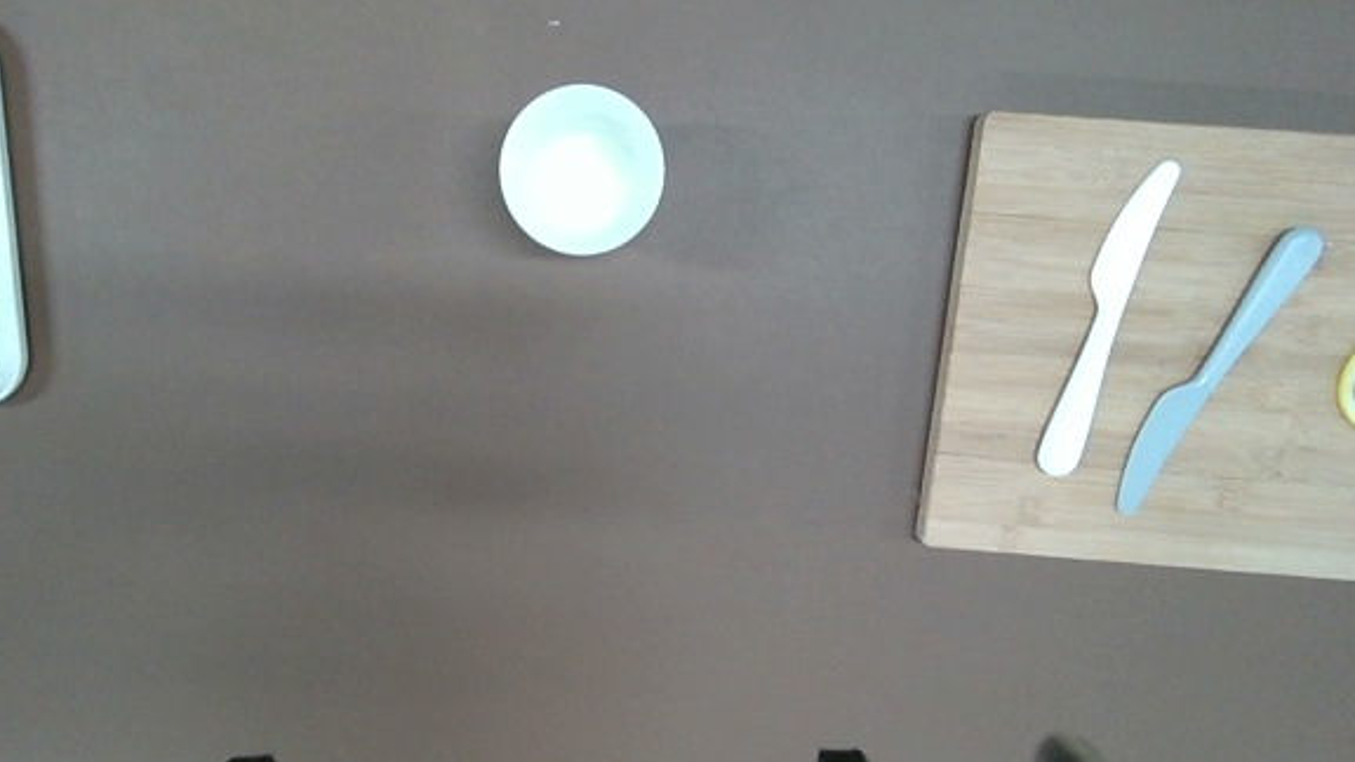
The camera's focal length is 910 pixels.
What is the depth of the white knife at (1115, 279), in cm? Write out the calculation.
Actual size ≈ 16.9 cm
Edges: (1047, 473), (1155, 167)
Size in the image = √((1155 - 1047)² + (473 - 167)²) = 324 px
Depth = focal length · actual size / size in the image = 910 · 16.9 / 324 = 47.5 cm
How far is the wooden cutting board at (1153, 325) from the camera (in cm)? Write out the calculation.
Actual size ≈ 23.6 cm
Edges: (1135, 560), (1169, 126)
Size in the image = √((1169 - 1135)² + (560 - 126)²) = 435 px
Depth = focal length · actual size / size in the image = 910 · 23.6 / 435 = 49.4 cm
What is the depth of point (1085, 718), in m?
0.55
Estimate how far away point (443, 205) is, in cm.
50.5
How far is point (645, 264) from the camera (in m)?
0.51
